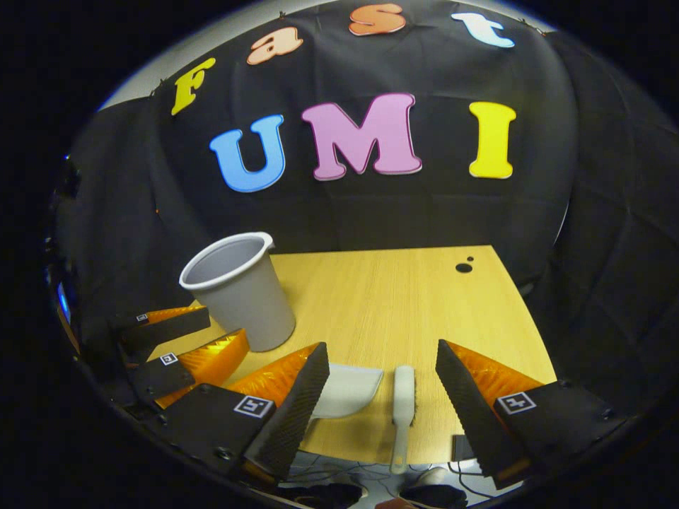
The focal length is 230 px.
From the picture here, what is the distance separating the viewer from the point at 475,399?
6.7 cm

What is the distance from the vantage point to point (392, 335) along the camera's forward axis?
45.0 cm

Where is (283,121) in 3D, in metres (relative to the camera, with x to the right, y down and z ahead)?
(-0.186, -0.443, 0.550)

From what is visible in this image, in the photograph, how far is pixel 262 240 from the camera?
442 mm

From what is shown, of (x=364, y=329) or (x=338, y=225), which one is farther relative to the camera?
(x=338, y=225)

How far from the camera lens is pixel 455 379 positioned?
9.6 cm

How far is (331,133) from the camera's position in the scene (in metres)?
0.549

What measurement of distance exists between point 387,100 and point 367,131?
0.117 meters

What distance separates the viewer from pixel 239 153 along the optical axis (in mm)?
632

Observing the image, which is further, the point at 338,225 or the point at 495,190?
the point at 338,225

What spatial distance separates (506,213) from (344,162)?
1.710ft

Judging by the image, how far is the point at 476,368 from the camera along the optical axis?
9.1 cm

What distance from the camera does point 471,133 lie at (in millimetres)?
446

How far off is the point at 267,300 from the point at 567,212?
0.917m

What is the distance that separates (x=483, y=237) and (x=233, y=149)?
894 mm

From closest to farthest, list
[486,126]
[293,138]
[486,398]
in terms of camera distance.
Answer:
[486,398]
[486,126]
[293,138]

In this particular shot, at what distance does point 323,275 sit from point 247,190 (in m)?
0.422

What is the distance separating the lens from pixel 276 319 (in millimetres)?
435

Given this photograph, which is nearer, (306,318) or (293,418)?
(293,418)

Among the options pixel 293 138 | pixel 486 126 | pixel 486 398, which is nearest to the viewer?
pixel 486 398

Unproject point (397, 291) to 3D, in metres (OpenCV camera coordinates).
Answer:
(0.149, 0.110, 0.568)

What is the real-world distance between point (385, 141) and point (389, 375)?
24.69 inches

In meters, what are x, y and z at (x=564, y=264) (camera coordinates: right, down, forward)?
(0.771, 0.032, 0.496)
